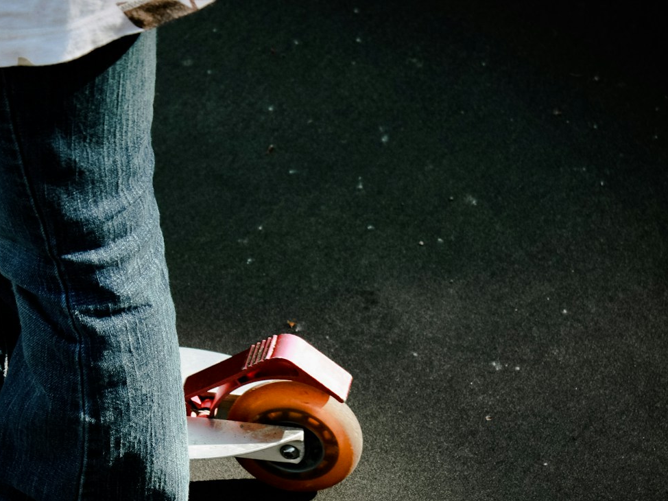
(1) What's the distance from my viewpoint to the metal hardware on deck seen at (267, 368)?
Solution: about 110.5 centimeters
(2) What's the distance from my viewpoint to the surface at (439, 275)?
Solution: about 135.7 centimeters
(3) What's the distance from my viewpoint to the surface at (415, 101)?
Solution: about 155.4 centimeters
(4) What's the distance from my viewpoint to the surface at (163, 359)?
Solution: about 90.1 centimeters
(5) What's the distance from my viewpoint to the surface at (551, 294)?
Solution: about 134.9 centimeters
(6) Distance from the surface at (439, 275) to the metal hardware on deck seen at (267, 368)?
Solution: about 33.3 centimeters
